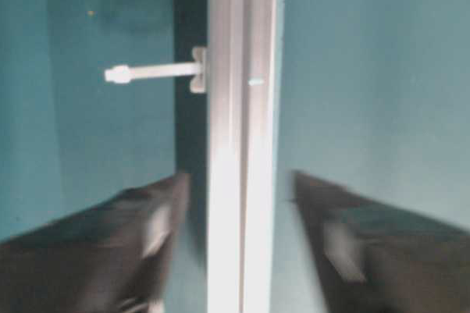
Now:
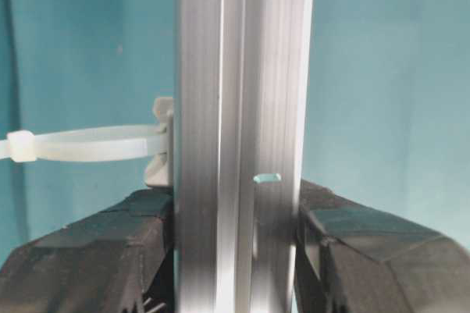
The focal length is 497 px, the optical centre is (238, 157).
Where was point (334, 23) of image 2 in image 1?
out of view
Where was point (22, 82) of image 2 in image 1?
out of view
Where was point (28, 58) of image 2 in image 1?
out of view
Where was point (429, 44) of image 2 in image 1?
out of view
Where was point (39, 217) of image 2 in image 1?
out of view
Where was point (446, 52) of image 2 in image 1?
out of view
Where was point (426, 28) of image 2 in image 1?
out of view
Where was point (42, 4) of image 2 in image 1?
out of view
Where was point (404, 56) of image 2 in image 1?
out of view
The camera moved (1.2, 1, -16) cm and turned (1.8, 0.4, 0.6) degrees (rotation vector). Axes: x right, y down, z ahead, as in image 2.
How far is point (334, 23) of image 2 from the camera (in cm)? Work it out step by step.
Match in image 1: out of view, so can't triangulate
Depth ≈ 41.6 cm
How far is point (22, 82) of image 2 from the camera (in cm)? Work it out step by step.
Match in image 1: out of view, so can't triangulate
Depth ≈ 41.9 cm
